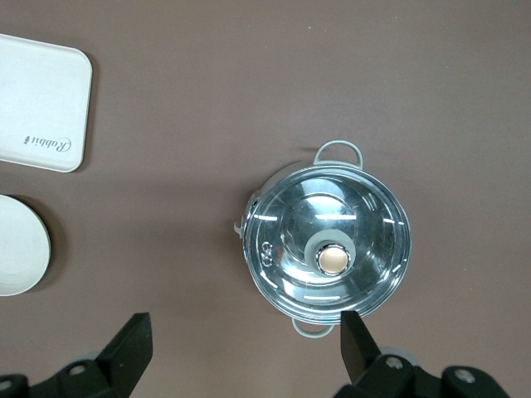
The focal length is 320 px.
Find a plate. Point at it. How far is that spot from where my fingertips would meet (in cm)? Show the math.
Where the fingertips would meet: pixel (246, 317), depth ≈ 16.4 cm
Plate: pixel (25, 240), depth ≈ 61.0 cm
Ahead = object depth - fingertip depth = 61.0 - 16.4 = 44.6 cm
Right of the fingertips ≈ -45.4 cm
Down from the fingertips ≈ 1.6 cm
Total distance = sqrt(ahead^2 + right^2 + down^2) = sqrt(44.6^2 + (-45.4)^2 + 1.6^2) = 63.7 cm
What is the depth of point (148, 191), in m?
0.597
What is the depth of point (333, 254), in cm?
41.7
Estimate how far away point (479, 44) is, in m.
0.543
